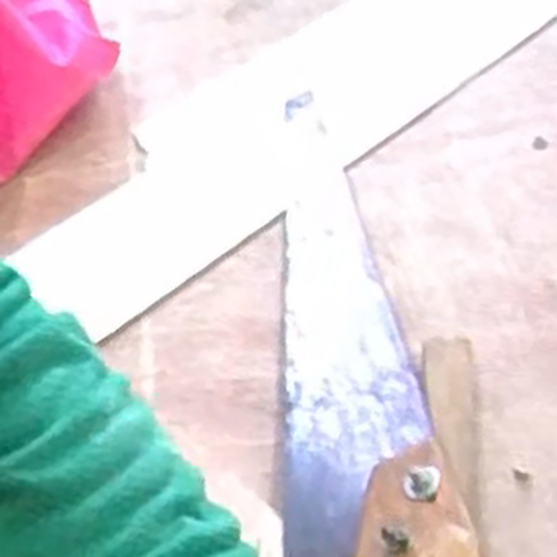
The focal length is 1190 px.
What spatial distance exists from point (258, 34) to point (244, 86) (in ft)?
0.298

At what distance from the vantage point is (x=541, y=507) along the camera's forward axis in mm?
671

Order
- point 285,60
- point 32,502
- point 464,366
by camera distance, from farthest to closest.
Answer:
point 285,60, point 464,366, point 32,502

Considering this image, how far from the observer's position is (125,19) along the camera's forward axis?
3.621 feet

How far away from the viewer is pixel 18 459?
1.091ft

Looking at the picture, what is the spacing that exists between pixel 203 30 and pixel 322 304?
0.396m

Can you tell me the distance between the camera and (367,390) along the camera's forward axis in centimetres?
70.3

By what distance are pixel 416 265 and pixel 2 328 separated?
0.493 metres

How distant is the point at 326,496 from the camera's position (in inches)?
25.68

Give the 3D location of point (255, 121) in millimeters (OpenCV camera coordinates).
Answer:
(-18, -126, 953)

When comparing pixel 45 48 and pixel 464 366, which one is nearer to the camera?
pixel 464 366

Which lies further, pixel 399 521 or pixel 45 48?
pixel 45 48

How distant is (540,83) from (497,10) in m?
0.109

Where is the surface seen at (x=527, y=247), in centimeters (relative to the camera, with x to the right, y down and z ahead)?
(17.3, -2.1, 81.7)

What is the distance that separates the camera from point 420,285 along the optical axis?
79.9 centimetres

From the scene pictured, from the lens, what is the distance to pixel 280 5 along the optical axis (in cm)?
108.4

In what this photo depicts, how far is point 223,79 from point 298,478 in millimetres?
434

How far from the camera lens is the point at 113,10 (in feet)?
3.691

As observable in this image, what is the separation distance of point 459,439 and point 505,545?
0.214 ft

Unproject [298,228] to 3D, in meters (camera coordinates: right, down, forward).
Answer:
(0.014, -0.036, 0.853)

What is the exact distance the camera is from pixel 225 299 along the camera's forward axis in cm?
81.5

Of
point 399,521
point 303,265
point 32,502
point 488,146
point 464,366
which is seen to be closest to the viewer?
point 32,502

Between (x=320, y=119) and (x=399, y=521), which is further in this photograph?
(x=320, y=119)
